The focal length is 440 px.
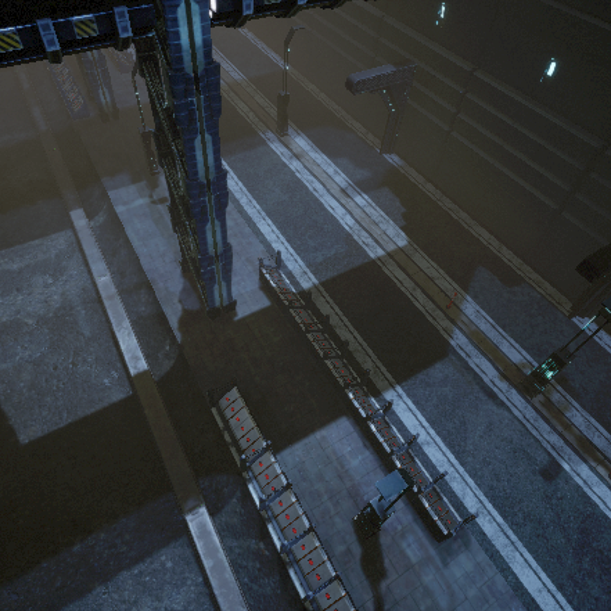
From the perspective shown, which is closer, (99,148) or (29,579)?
(29,579)

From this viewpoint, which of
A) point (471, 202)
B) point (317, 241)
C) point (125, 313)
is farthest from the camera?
point (471, 202)

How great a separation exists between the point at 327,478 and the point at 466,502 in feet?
13.5

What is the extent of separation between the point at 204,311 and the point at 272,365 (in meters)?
3.50

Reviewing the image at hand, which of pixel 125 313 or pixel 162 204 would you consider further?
pixel 162 204

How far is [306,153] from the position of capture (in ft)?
77.0

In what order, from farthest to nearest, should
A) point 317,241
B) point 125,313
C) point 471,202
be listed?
1. point 471,202
2. point 317,241
3. point 125,313

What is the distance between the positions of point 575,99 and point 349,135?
11.9 metres

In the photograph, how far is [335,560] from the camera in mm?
12927

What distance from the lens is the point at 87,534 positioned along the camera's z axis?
44.6ft

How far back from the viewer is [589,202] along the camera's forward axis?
16.4 meters

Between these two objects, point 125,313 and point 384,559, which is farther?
point 125,313

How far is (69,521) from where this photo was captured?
1373 cm

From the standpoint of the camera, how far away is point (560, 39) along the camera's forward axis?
14.8 meters

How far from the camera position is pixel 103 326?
17591mm

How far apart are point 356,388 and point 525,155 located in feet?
37.7

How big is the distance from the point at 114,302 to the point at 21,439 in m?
5.62

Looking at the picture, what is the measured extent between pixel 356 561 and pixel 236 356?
283 inches

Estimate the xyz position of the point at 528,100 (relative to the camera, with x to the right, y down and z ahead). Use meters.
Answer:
(8.38, -7.83, 16.64)

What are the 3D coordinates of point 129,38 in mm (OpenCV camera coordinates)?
(-3425, -5208, 7948)

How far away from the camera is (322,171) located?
2258 cm

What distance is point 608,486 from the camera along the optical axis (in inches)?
583

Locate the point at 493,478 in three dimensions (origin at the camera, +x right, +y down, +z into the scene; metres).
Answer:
(5.72, 5.20, 14.58)
